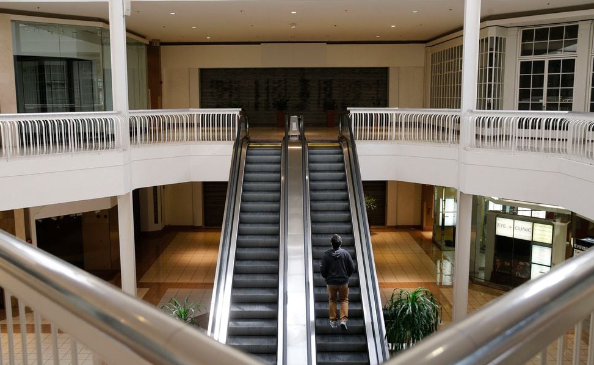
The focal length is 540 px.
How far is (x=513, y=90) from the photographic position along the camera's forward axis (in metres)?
16.7

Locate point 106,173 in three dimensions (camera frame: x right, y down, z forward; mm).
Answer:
(-4393, -204, 12360)

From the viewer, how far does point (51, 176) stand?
37.5 ft

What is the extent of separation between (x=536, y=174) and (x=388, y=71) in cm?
1319

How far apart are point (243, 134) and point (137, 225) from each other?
893 cm

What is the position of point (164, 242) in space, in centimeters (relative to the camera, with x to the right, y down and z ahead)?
(-536, 241, 2171)

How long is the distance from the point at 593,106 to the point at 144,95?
15.5 meters

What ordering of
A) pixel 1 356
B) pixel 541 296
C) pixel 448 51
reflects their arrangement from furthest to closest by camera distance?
pixel 448 51, pixel 1 356, pixel 541 296

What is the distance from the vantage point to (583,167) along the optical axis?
9.94 meters

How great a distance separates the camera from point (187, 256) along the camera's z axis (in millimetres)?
19433

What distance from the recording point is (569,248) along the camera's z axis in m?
14.9

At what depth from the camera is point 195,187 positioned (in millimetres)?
23805

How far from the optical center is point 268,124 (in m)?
24.5

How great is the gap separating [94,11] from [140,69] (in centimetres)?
547

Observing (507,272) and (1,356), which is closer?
(1,356)

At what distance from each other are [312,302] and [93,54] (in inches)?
456

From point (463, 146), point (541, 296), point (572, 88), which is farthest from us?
point (572, 88)

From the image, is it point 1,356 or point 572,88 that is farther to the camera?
point 572,88

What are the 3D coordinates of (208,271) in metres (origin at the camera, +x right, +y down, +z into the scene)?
(-2.89, 2.92, 17.53)

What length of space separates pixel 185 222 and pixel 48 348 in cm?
2297

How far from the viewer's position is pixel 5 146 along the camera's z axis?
40.0ft

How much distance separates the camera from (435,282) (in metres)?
16.6

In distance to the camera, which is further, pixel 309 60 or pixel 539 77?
pixel 309 60
